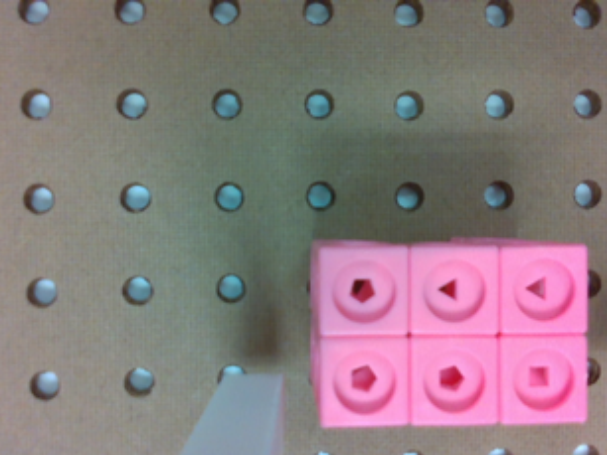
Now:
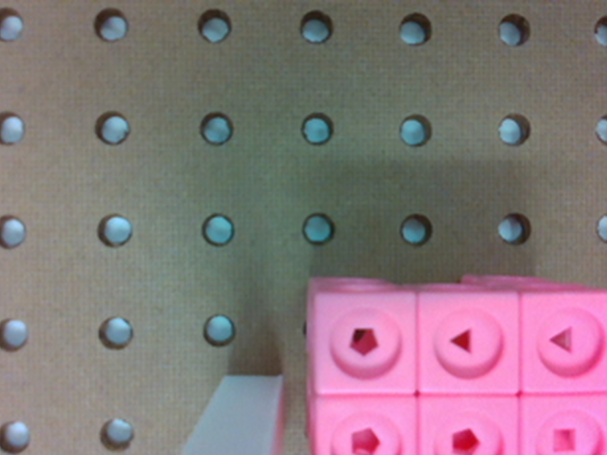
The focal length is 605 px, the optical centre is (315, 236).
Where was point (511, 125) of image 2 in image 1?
[496, 100]
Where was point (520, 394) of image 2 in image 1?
[499, 335]
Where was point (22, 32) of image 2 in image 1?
[49, 16]
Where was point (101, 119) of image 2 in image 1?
[122, 96]
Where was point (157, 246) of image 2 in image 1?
[174, 212]
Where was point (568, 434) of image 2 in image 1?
[542, 371]
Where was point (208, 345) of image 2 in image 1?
[221, 301]
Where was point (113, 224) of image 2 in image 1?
[134, 192]
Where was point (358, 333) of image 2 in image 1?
[357, 283]
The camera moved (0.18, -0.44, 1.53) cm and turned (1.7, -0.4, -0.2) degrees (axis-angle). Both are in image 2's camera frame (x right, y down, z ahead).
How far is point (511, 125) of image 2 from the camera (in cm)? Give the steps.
Same point in image 1: (496, 100)
Lens distortion: small
With the camera's turn undone = (496, 100) rotated by (-1.7, 0.4, 0.2) degrees = (500, 119)
Shift in x = 500 - 511 = -11 px
Pixels from centre = 500 - 315 = 185 px
Depth = (focal length * move right - pixels from centre * move ahead) / shift = (605 * 0.18 - 185 * 1.53) / (-11) = (108.9 - 283.05) / (-11) = -174.15 / (-11) = 15.8 cm
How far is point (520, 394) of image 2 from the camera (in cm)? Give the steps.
Same point in image 1: (499, 335)
Lens distortion: small
With the camera's turn undone = (499, 335) rotated by (-1.7, 0.4, 0.2) degrees = (504, 354)
Shift in y = 354 - 394 = -40 px
Pixels from centre = 354 - 236 = 118 px
Depth = (focal length * move down - pixels from centre * move ahead) / shift = (605 * (-0.44) - 118 * 1.53) / (-40) = (-266.2 - 180.54) / (-40) = -446.74 / (-40) = 11.2 cm
